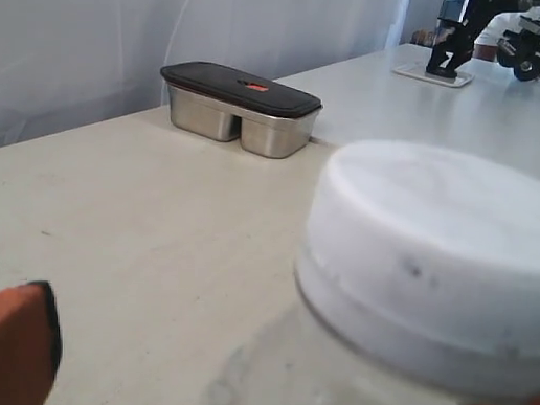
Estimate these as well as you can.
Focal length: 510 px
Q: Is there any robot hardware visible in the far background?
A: Yes, there's dark mechanical gear at the top right.
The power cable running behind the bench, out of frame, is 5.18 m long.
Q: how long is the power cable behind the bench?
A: 5.18 m
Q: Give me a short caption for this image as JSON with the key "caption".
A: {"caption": "Wrist camera view of a pale tabletop with a white-capped container up close and a metal lunch box behind it"}
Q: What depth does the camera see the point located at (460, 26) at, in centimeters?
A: Maybe 126.6 centimetres.
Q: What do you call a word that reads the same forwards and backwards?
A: It's called a palindrome.
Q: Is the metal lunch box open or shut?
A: shut, lid on
